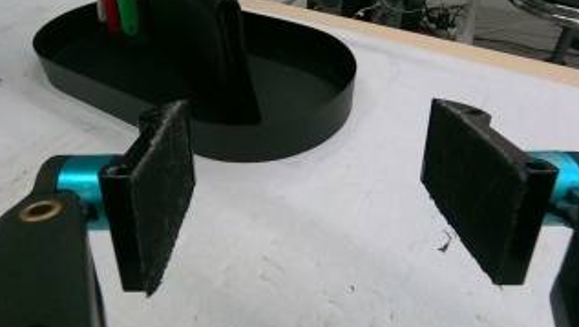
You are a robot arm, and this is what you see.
(1) In three-dimensional space, how far apart are the point at column 168, row 282 and the tray at column 284, row 126? Roughly is fine.
Solution: 108 millimeters
(2) Can you estimate how far the point at column 289, row 238 is from the point at column 240, row 256? Roughly is fine.
Solution: 27 millimeters
(3) What distance is there between the point at column 126, row 201 and the point at column 256, row 300? Roughly is fine.
Solution: 124 millimeters
(4) Need depth of the tray at column 284, row 126 from the camera. Roughly is fine.
Solution: 241 millimeters
(5) What's the distance between the point at column 154, row 326 and the point at column 360, row 179? Roughly is fine.
Solution: 138 millimeters
